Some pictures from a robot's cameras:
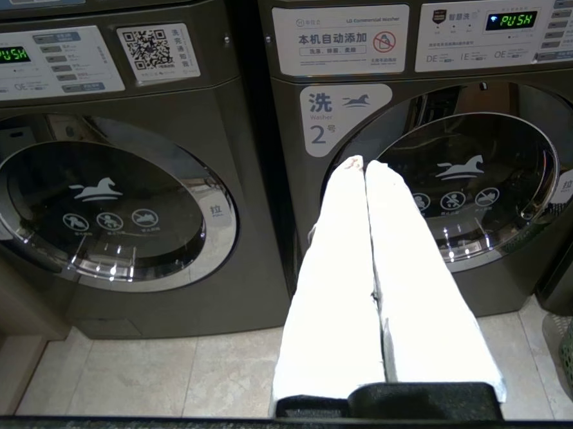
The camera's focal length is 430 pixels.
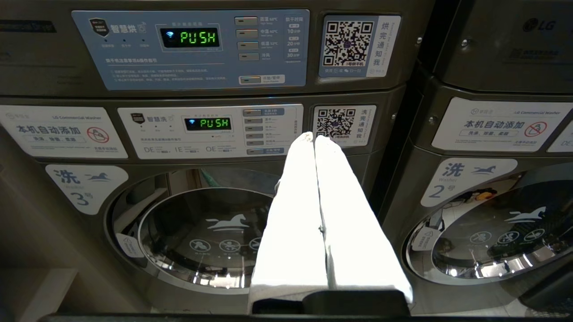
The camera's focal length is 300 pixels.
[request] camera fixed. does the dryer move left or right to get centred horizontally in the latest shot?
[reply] right
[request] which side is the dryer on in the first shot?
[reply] right
